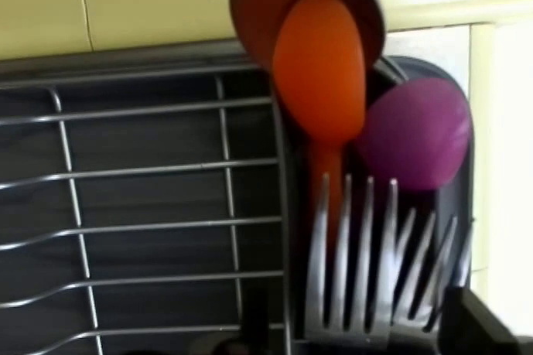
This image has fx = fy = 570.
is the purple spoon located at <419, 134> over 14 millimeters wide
Yes.
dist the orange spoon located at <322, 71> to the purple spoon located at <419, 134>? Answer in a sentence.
A string stretched from the orange spoon located at <322, 71> to the purple spoon located at <419, 134> would measure 34 millimeters.
